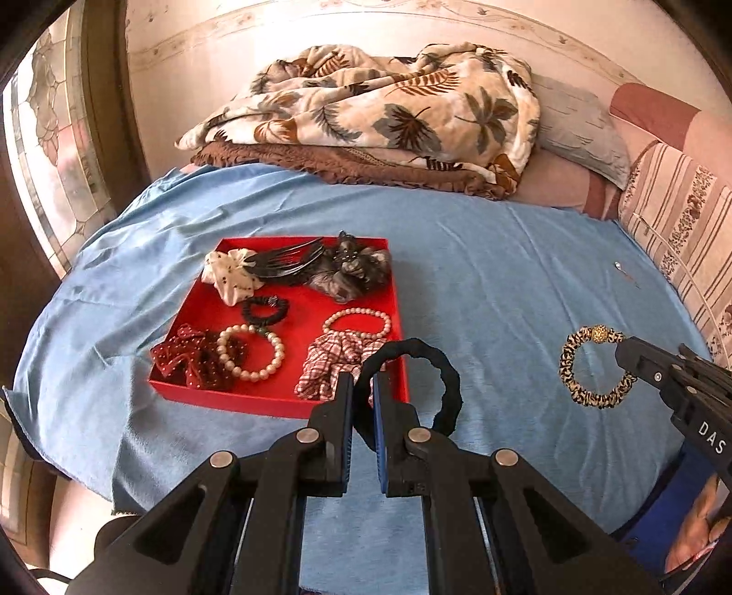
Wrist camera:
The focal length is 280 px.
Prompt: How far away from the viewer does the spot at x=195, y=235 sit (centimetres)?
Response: Roughly 39.6 cm.

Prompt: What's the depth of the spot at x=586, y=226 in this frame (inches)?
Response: Looks like 20.9 in.

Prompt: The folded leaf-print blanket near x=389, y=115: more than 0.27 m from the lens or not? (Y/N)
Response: Y

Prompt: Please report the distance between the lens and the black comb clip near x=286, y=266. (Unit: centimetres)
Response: Close to 32.3 cm.

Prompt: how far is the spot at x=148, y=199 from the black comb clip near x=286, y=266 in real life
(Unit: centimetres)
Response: I'd say 54.9 cm.

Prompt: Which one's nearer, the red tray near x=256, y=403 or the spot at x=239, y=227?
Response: The nearer one is the red tray near x=256, y=403.

